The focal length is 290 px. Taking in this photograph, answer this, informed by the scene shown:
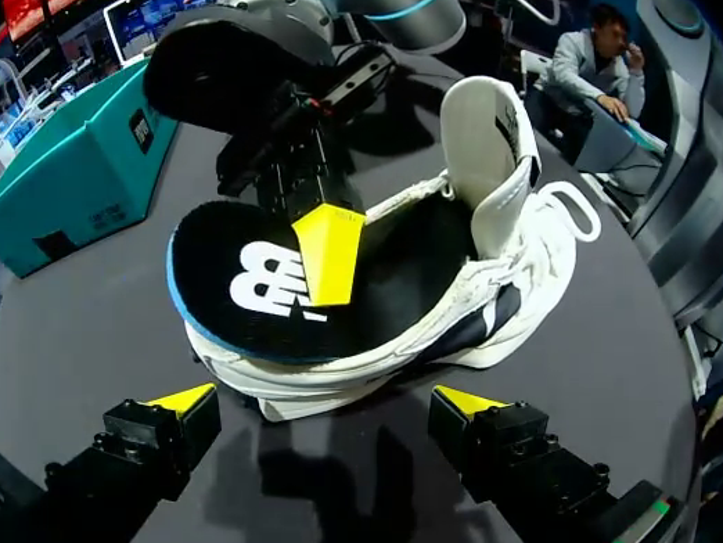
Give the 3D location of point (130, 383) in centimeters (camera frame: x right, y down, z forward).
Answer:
(-18.8, 9.0, 17.2)

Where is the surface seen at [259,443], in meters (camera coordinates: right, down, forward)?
(-0.066, 0.114, 0.161)

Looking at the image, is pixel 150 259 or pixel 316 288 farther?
pixel 150 259

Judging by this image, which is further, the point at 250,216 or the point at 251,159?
the point at 251,159

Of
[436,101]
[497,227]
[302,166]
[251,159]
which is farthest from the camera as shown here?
[436,101]

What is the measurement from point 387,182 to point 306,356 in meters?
0.240

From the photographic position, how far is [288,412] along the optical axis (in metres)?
0.164

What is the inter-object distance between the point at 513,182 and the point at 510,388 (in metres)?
0.166

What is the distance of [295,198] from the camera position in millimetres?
118

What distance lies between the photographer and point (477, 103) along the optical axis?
0.096 metres

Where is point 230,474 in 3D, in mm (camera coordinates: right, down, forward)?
(-85, 135, 146)

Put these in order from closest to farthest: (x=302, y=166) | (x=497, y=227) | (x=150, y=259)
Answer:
(x=497, y=227)
(x=302, y=166)
(x=150, y=259)

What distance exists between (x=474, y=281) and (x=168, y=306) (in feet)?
0.774

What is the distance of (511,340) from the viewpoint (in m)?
0.175

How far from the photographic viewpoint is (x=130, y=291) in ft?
0.719

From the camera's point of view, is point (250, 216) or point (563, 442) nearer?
point (250, 216)

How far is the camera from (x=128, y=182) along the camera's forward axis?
234 mm

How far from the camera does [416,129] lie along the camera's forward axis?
1.210ft

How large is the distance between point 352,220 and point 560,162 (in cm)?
42.3

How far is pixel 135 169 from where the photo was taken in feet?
0.823

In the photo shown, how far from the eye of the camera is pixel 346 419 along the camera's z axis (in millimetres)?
175

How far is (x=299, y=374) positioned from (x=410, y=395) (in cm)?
10.5

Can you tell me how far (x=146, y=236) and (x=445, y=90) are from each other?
1.775 feet
